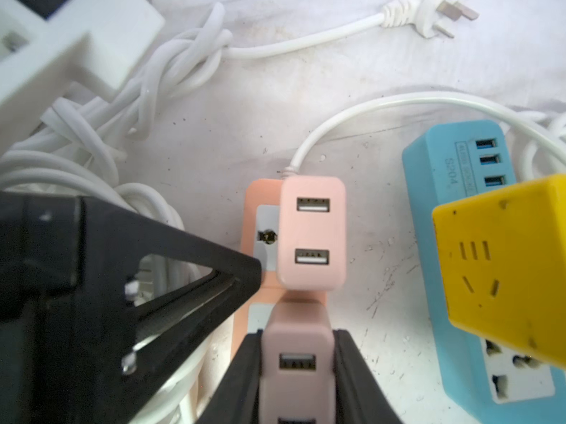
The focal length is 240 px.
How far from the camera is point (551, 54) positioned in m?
0.184

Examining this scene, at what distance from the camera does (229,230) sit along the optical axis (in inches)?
6.55

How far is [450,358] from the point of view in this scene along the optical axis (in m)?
0.140

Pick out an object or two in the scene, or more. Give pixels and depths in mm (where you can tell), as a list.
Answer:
- yellow cube socket [535,273]: 80 mm
- dusty pink usb charger plug [299,374]: 79 mm
- blue power strip [430,240]

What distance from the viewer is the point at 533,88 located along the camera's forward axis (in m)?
0.179

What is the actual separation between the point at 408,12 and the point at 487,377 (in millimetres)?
231

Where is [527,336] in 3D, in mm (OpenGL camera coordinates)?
(89, -42, -84)

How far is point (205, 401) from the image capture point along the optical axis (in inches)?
5.94

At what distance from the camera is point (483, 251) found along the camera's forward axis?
3.90 inches

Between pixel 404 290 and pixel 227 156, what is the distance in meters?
0.150

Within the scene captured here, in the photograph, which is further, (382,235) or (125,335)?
(382,235)

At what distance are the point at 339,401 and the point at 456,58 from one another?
0.236 metres

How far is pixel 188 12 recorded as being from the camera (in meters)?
0.195

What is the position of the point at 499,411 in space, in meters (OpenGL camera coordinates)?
(0.111, -0.096, -0.119)

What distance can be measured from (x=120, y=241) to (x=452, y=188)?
6.41 inches

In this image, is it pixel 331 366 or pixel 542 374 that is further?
pixel 542 374

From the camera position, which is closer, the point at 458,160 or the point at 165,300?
the point at 165,300

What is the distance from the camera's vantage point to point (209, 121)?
0.589 ft
